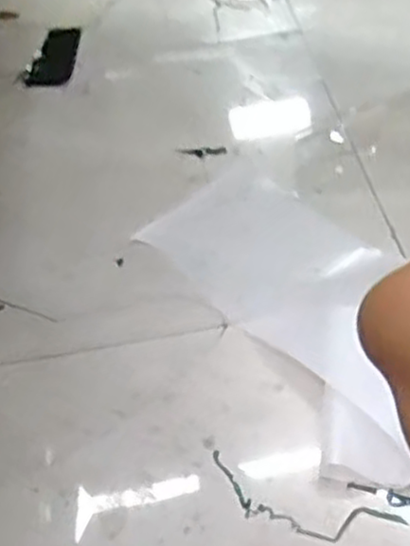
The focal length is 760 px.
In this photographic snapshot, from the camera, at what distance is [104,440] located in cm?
78.3

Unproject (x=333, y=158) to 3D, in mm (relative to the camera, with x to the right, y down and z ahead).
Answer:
(184, -163, 1076)

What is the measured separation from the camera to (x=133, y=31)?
1.362m

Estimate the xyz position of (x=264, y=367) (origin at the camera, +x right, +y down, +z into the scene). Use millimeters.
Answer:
(65, 103, 816)

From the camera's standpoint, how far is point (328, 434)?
74.4 centimetres

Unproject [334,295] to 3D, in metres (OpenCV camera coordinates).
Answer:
(0.151, 0.026, 0.871)

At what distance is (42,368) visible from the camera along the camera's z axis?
0.856m

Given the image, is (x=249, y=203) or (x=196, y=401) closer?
(x=196, y=401)

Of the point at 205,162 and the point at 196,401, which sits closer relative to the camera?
the point at 196,401

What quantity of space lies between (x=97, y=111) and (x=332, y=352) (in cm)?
62.5

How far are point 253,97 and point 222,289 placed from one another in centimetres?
43.9

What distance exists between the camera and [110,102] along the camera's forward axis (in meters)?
1.238

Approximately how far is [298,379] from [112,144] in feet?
1.729

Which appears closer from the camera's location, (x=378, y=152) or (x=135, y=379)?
(x=135, y=379)

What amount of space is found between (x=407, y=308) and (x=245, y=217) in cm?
56.8

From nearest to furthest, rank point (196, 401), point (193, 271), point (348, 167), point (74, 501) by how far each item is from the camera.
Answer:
point (74, 501), point (196, 401), point (193, 271), point (348, 167)

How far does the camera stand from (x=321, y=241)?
37.46 inches

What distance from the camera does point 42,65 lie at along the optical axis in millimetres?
1290

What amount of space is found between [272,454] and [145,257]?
1.089ft

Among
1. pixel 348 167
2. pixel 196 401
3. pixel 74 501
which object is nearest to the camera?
pixel 74 501

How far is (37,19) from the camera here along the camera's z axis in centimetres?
139.2

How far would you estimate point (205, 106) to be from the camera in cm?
121.8

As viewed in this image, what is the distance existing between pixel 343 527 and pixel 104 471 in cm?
24.1
